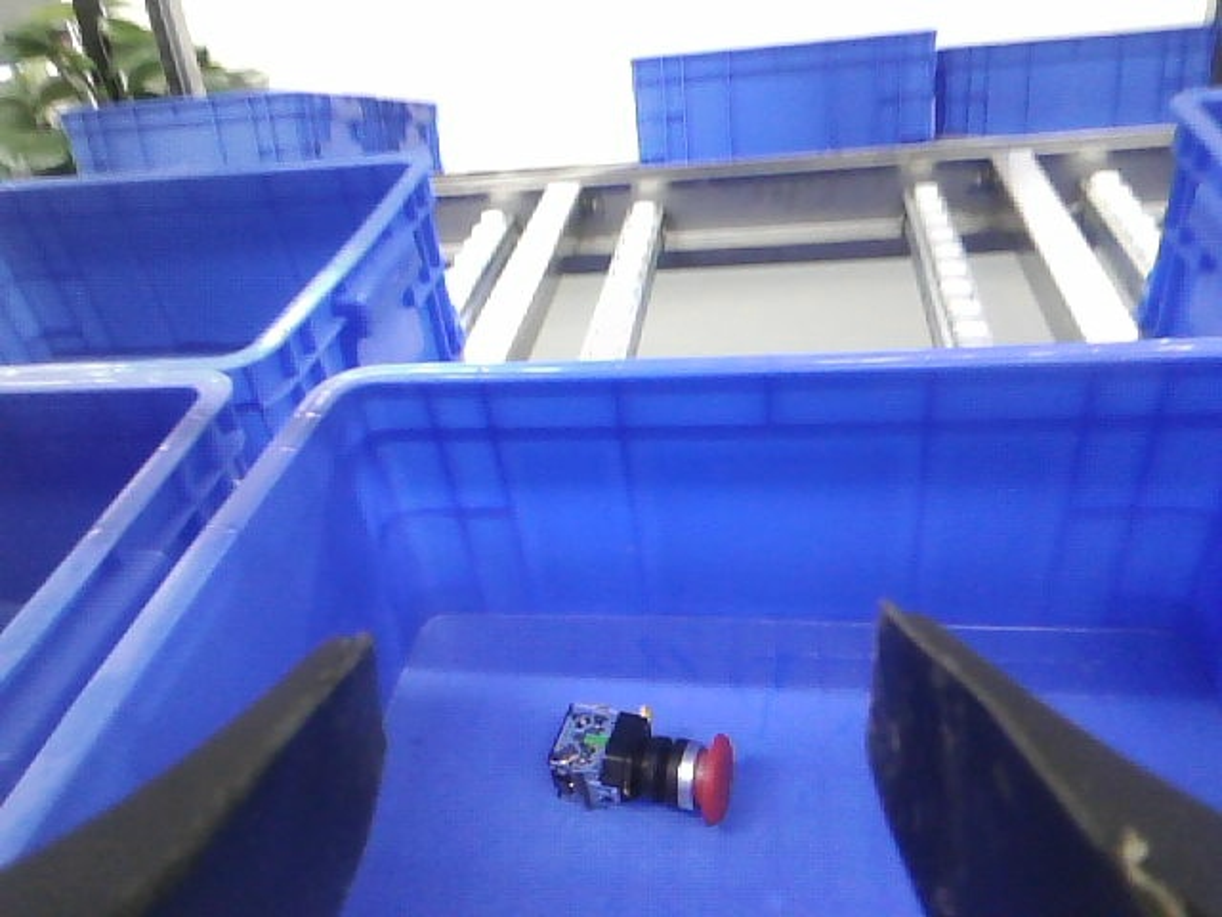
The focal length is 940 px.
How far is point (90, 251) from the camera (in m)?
0.819
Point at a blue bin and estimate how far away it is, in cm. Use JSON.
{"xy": [680, 539], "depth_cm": 48.1}
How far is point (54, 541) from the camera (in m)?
0.552
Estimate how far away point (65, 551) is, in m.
0.555
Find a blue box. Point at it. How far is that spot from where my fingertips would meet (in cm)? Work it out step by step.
Where the fingertips would meet: pixel (629, 694), depth ≈ 11.7 cm
Blue box: pixel (863, 90), depth ≈ 134.7 cm
Forward = object depth − fingertip depth = 134.7 − 11.7 = 123.0 cm
Right of the fingertips ≈ 36.5 cm
Down from the fingertips ≈ -52.4 cm
Straight-line distance = √(forward² + right² + down²) = √(123.0² + 36.5² + (-52.4)²) = 138.6 cm
